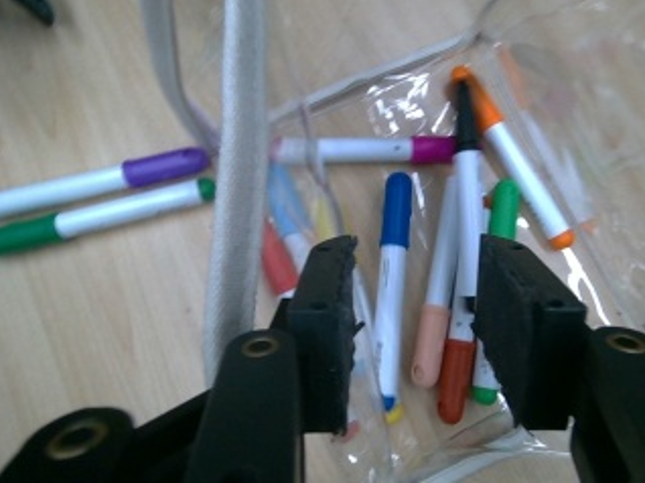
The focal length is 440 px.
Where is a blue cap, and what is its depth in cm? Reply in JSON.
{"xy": [398, 183], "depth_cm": 25.4}
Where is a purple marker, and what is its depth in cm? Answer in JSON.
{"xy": [418, 151], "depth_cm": 27.0}
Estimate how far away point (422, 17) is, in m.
0.30
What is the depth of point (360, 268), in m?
0.27
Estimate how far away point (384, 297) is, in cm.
25.3
